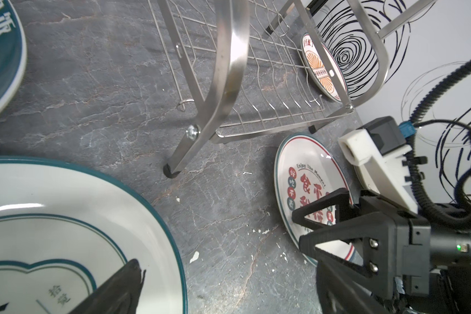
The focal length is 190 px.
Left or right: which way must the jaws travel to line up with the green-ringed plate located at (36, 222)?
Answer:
For the green-ringed plate located at (36, 222), it's left.
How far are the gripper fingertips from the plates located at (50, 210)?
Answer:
I estimate 13.1 centimeters.
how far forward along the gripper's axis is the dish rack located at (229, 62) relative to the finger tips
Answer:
4.0 centimeters along the approach axis.
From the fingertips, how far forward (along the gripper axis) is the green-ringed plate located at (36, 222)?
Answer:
Around 3.5 centimeters forward.
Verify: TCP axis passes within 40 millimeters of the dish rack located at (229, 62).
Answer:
no
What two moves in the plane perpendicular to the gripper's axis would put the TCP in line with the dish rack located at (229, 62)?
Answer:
Move 0.1 centimeters right and 8.6 centimeters up.
